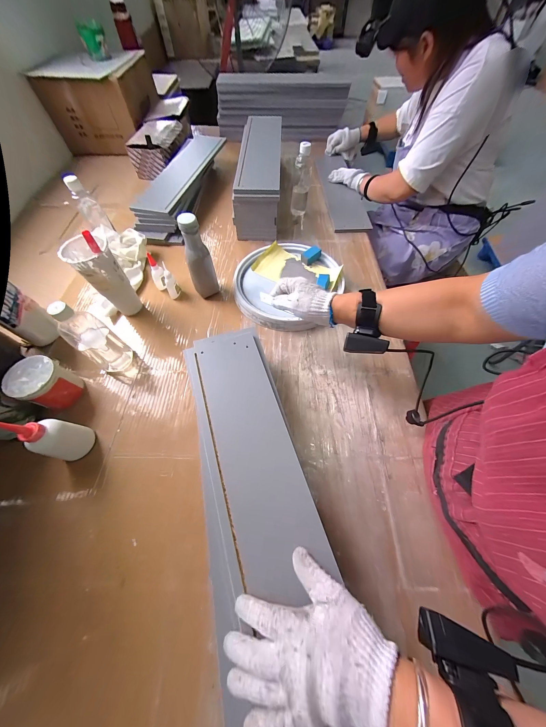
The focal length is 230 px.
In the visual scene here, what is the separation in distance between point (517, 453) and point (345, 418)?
305 mm

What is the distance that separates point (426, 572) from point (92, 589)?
51.9 centimetres

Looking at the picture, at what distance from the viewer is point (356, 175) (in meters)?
0.932

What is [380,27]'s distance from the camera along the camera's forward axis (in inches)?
26.67

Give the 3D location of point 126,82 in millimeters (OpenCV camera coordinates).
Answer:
(-604, -1161, 961)

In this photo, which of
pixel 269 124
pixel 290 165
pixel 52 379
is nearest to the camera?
pixel 52 379

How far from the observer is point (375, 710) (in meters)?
0.190

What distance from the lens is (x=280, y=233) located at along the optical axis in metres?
0.806

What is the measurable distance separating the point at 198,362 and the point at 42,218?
1039 mm

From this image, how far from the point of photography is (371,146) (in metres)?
1.144

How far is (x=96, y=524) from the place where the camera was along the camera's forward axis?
15.49 inches

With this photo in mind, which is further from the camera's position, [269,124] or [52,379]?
[269,124]

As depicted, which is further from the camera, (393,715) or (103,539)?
(103,539)

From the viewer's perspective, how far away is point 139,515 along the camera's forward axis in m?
0.399

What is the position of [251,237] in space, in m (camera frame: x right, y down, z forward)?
(-0.070, -0.418, 0.772)

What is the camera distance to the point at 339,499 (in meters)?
0.411

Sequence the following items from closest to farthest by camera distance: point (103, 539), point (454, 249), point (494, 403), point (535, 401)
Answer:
1. point (535, 401)
2. point (494, 403)
3. point (103, 539)
4. point (454, 249)

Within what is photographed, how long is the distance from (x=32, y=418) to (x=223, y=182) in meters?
1.216

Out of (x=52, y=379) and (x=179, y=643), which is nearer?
(x=179, y=643)

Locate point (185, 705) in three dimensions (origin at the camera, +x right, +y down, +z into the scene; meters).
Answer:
(-0.110, 0.429, 0.292)

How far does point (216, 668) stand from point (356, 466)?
34.1 cm

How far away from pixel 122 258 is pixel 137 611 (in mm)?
790

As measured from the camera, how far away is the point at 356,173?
0.937 meters
